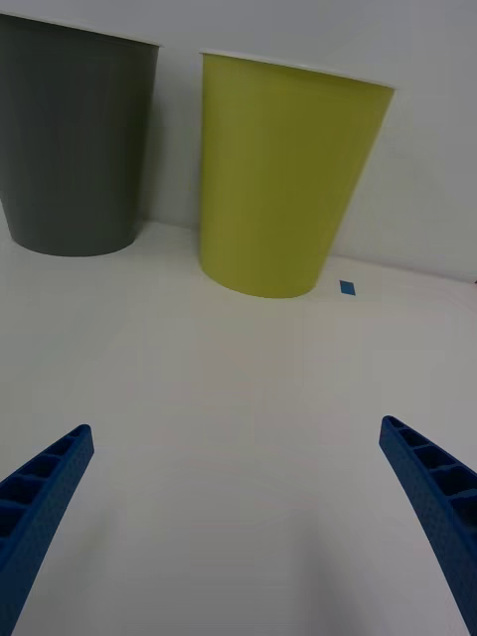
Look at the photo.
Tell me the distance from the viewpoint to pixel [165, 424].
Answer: 10.9 in
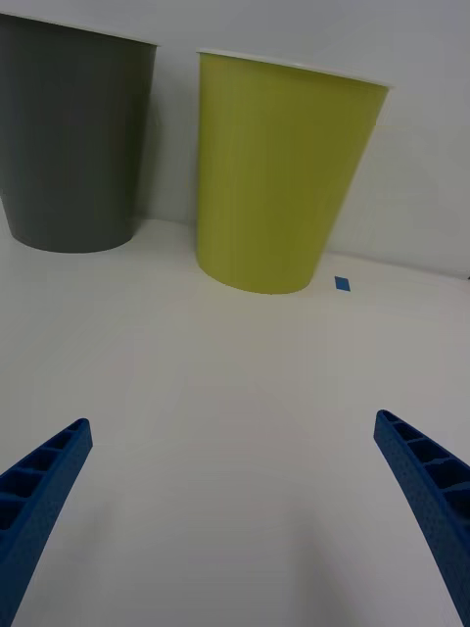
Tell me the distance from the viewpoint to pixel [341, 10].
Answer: 17.5 in
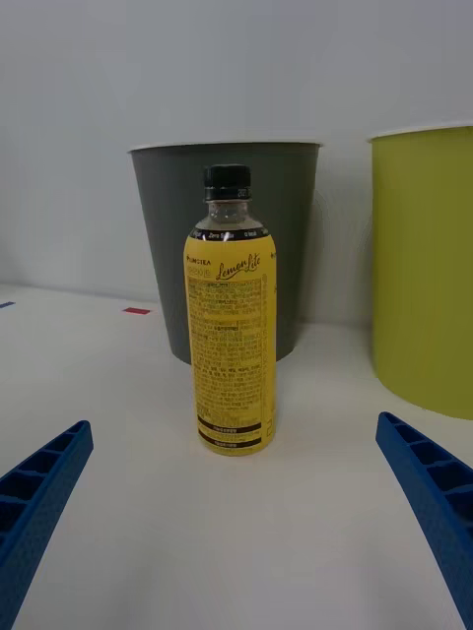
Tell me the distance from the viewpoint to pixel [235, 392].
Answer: 10.6 in
